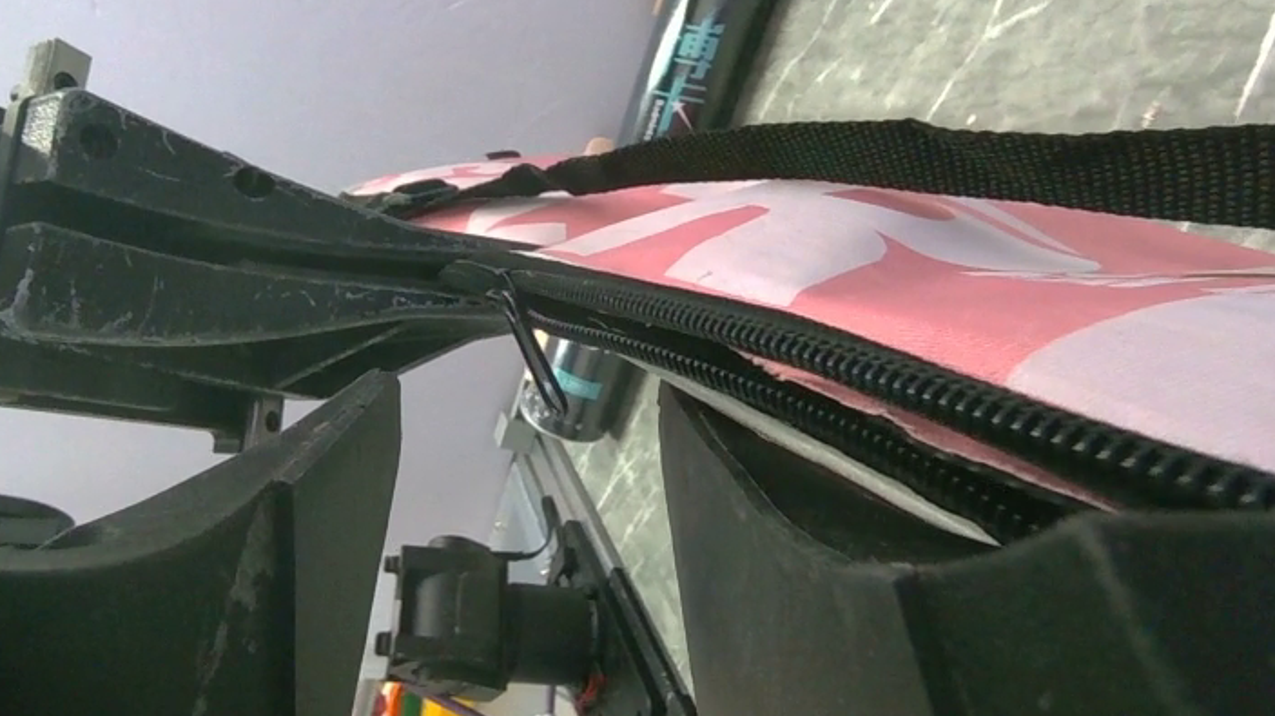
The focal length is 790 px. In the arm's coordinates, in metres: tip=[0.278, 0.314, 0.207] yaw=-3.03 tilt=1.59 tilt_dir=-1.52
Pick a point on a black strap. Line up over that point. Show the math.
Black strap: at (880, 153)
Where the gripper would land: (1244, 549)
Offset right in the image ≈ 0.045 m (measured parallel to the ground, though from here the point appears left of the landing spot)
Offset up in the image ≈ 0.047 m
Image right, in the arm's axes = (cos(yaw), sin(yaw)) = (cos(-3.03), sin(-3.03)) = (-0.994, -0.111)
Image up, in the arm's axes = (-sin(yaw), cos(yaw)) = (0.111, -0.994)
Move = offset right · image right + offset up · image up = 0.045 · (-0.994, -0.111) + 0.047 · (0.111, -0.994) = (-0.040, -0.052) m
New position = tip + move = (0.278, 0.314) + (-0.040, -0.052) = (0.238, 0.262) m
Length of the move = √((-0.040)² + (-0.052)²) = 0.066 m
Lined up before moving (within 0.02 m)? 0.066 ≥ 0.02, so no
